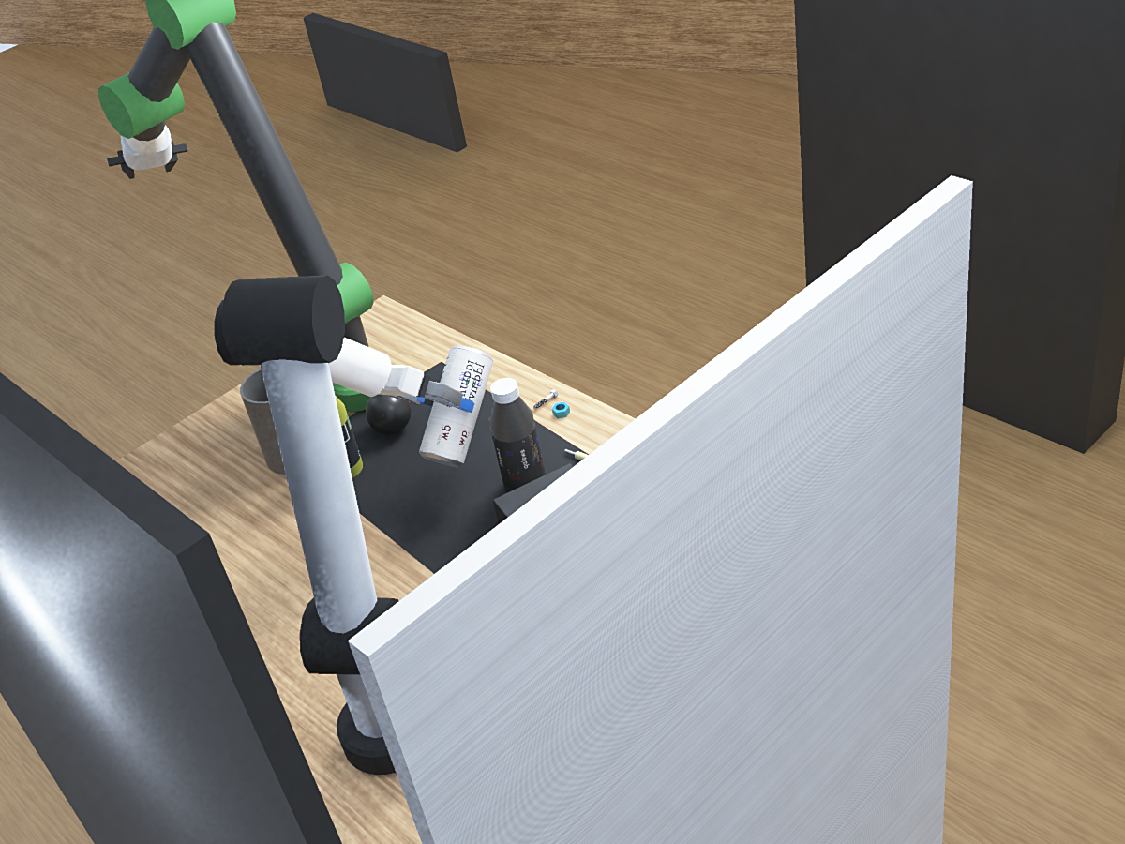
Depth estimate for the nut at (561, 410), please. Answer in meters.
Approx. 1.67m

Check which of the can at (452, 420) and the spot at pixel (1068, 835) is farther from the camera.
The spot at pixel (1068, 835)

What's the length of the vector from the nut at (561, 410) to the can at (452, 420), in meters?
Approx. 0.19m

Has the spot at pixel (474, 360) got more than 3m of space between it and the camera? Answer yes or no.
No

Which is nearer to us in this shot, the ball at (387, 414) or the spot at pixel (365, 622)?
The spot at pixel (365, 622)

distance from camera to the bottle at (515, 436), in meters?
Approx. 1.50m

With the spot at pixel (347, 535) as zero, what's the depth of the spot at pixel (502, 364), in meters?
Approx. 0.63m

